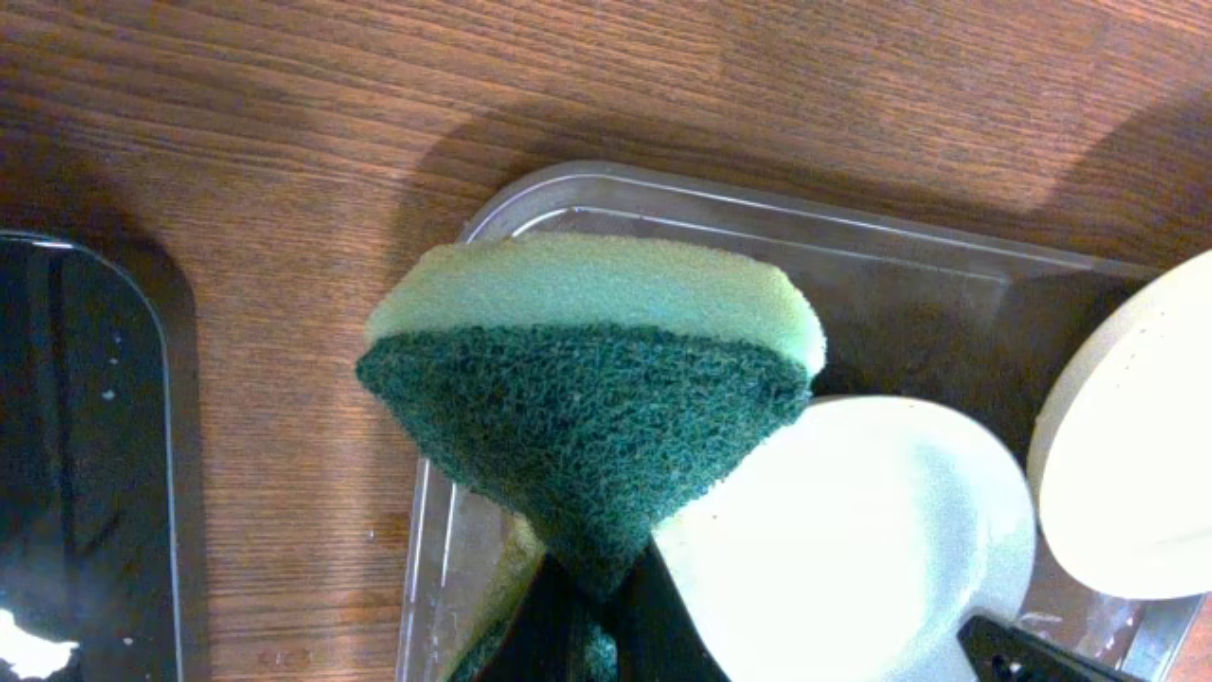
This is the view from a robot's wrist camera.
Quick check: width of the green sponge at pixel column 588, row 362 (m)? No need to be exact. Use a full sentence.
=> The green sponge at pixel column 588, row 362 is approximately 0.04m in width.
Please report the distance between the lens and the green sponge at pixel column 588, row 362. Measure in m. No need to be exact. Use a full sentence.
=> In camera coordinates, the green sponge at pixel column 588, row 362 has a depth of 0.07m.
